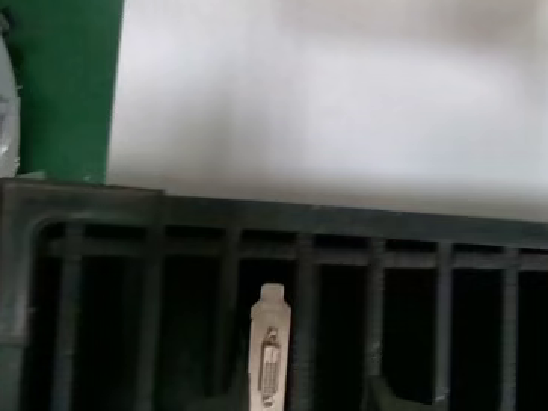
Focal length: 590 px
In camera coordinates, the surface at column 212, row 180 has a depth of 412 mm.
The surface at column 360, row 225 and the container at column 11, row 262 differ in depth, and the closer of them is the container at column 11, row 262.
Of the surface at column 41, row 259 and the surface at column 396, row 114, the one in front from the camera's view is the surface at column 41, row 259.
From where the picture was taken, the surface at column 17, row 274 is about 256 mm away.
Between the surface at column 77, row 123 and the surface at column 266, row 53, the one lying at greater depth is the surface at column 77, row 123.
